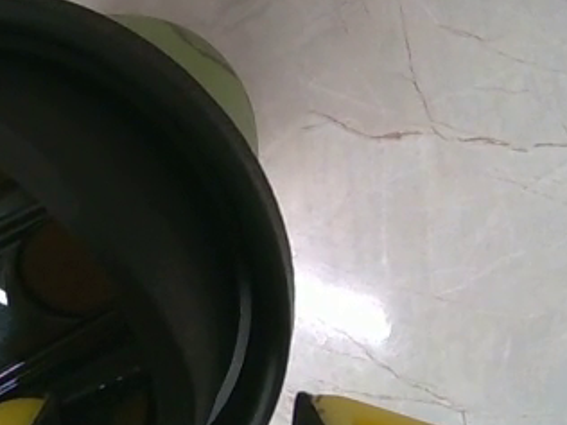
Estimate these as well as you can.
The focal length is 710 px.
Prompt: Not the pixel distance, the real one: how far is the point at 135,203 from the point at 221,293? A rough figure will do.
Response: about 2 cm

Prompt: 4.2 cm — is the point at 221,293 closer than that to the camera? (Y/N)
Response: N

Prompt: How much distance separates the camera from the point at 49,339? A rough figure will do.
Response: about 9 cm

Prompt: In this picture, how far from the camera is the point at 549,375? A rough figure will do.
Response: about 22 cm

